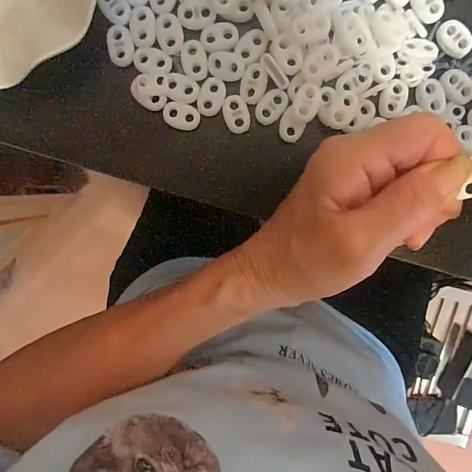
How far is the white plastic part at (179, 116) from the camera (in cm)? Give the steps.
Endpoints: (162, 116), (200, 116)
Physical size ≈ 2.3 cm
Size in pixels = 200 - 162 = 38 px
Focal length ≈ 360 px
Depth = focal length × physical size / size in pixels = 360 × 2.3 / 38 = 21.8 cm
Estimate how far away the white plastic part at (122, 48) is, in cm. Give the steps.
Endpoints: (115, 25), (125, 67)
Physical size ≈ 2.6 cm
Size in pixels = √((125 - 115)² + (67 - 25)²) = 43 px
Depth = focal length × physical size / size in pixels = 360 × 2.6 / 43 = 21.8 cm
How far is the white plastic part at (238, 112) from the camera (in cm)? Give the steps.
Endpoints: (229, 95), (242, 133)
Physical size ≈ 2.4 cm
Size in pixels = √((242 - 229)² + (133 - 95)²) = 40 px
Depth = focal length × physical size / size in pixels = 360 × 2.4 / 40 = 21.6 cm
